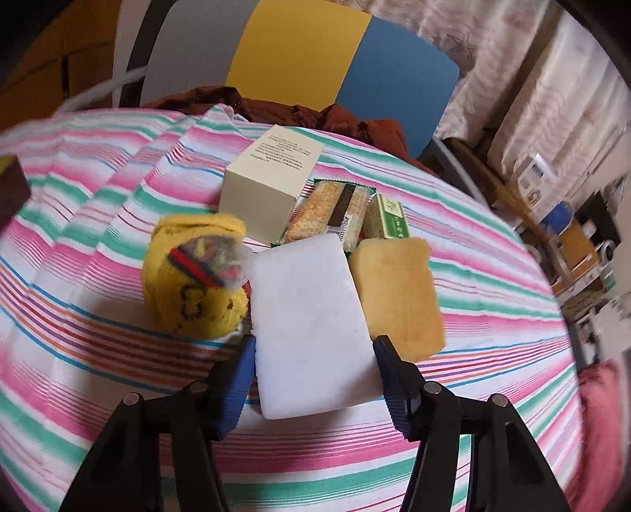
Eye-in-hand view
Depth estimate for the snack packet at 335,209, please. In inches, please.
About 7.2in.
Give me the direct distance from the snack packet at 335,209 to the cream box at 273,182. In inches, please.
About 2.4in.
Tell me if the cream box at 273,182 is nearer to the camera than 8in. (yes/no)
Yes.
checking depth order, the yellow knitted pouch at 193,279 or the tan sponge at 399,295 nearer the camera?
The yellow knitted pouch.
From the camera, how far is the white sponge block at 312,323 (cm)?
About 11.0cm.
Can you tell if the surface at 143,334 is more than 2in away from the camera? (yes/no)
Yes.
